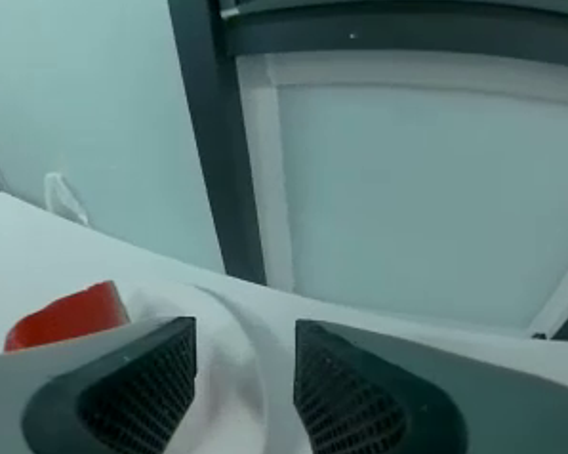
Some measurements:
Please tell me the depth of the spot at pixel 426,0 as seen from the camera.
Looks like 0.304 meters.
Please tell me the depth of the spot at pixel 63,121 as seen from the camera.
Looks like 0.713 meters.
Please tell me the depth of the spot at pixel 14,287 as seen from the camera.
Looks like 0.170 meters.
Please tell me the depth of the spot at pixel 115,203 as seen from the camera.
Looks like 0.870 meters.
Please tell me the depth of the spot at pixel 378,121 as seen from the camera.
Looks like 0.490 meters.
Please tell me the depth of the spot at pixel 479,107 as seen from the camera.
Looks like 0.419 meters.
